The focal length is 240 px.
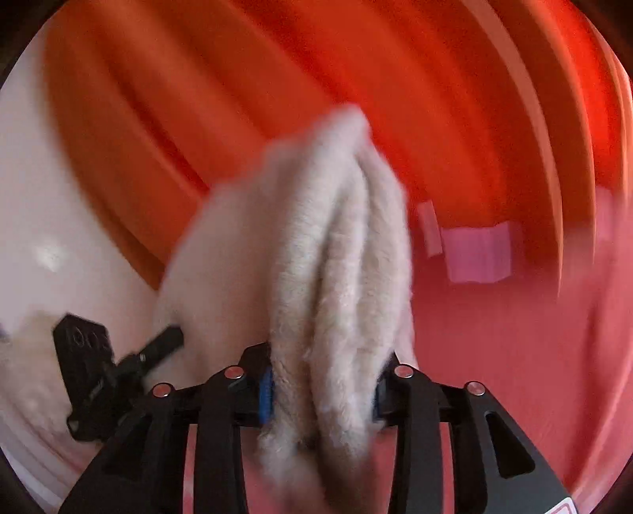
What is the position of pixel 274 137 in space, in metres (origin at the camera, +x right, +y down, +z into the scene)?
(-0.066, -0.198, 0.331)

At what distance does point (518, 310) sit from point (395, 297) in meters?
0.283

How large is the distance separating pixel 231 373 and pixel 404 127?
32.6 cm

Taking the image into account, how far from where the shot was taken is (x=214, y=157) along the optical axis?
14.27 inches

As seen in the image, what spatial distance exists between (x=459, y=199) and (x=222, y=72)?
1.361 feet

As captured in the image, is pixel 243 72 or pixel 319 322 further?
pixel 243 72

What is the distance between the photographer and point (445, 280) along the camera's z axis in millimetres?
349

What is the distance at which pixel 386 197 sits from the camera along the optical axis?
0.099 m

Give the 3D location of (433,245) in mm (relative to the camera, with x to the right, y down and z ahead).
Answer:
(208, -38, 404)

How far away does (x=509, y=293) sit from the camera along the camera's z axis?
26.1 cm

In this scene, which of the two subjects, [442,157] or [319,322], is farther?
[442,157]

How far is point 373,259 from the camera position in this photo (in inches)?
3.62

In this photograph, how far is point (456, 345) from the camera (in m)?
0.258

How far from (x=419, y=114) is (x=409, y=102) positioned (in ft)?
0.069

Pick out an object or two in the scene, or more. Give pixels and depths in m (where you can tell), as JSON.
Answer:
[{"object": "pink blanket", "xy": [533, 356]}, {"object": "garment", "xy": [336, 276], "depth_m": 0.086}]

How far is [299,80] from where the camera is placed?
264 mm

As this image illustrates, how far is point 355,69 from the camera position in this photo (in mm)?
232

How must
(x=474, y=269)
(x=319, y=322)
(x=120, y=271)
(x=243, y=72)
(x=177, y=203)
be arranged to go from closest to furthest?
1. (x=319, y=322)
2. (x=243, y=72)
3. (x=474, y=269)
4. (x=177, y=203)
5. (x=120, y=271)
